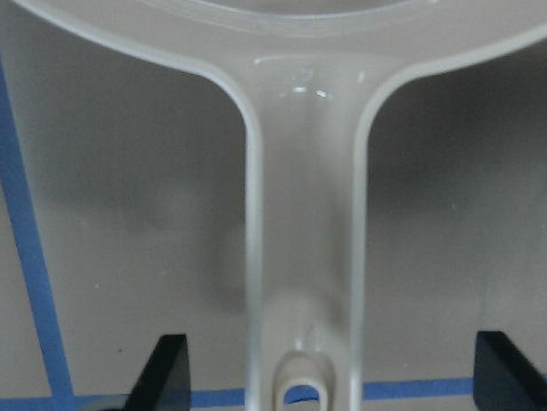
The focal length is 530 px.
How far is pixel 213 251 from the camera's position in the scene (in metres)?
0.217

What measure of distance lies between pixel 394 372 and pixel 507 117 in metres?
0.121

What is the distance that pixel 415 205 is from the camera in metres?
0.211

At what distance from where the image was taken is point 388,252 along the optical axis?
218mm

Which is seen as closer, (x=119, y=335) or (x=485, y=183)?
(x=485, y=183)

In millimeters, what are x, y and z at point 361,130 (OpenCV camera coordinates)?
(24, -20, 143)

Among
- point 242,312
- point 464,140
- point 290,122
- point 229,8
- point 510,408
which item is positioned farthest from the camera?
point 242,312

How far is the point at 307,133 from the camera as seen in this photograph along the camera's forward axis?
0.489 ft

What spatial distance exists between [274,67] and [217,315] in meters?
0.120

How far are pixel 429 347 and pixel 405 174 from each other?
0.083 metres

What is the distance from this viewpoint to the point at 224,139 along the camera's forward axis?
20.1 centimetres

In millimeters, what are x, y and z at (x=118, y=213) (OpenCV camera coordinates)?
(-61, 3, 211)

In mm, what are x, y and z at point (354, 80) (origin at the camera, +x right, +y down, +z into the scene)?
(22, -34, 147)

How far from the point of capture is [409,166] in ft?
0.674

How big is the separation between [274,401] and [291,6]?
12.5cm

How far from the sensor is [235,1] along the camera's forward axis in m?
0.179

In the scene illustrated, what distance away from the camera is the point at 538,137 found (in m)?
0.202

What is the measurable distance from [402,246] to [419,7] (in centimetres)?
9.2

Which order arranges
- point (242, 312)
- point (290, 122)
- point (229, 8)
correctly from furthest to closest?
point (242, 312)
point (229, 8)
point (290, 122)

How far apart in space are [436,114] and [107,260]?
0.141 m

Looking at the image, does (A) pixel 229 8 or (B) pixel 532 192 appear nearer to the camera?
(A) pixel 229 8

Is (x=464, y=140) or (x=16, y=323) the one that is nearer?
(x=464, y=140)

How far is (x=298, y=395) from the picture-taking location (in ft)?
0.798
